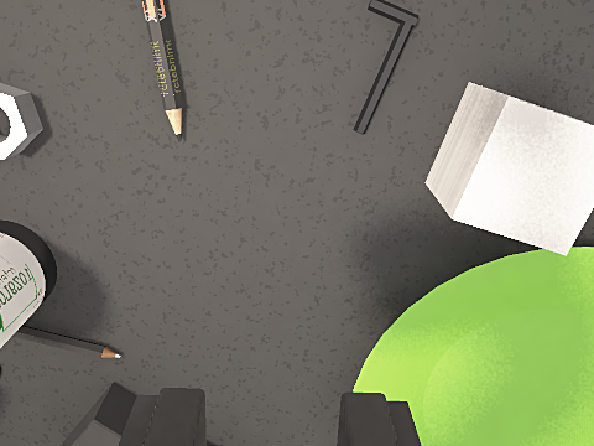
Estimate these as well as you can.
Depth reading at the cube seen at 522,169, in cm? Return JSON. Answer: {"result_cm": 21.9}
The cube seen at 522,169 from the plate seen at 541,353, distance, in cm? Return JSON. Answer: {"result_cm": 14.0}
how far apart the spot at pixel 4,435 and the hex key seen at 390,58
Report lengths in cm. Return JSON. Answer: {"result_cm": 32.9}
Tell me the distance between the camera and the hex key seen at 390,58. Report lengths in cm. Return JSON. Answer: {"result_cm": 25.0}
Which object has the greater depth, the spot at pixel 340,26 or the plate seen at 541,353? Return JSON. Answer: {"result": "plate seen at 541,353"}
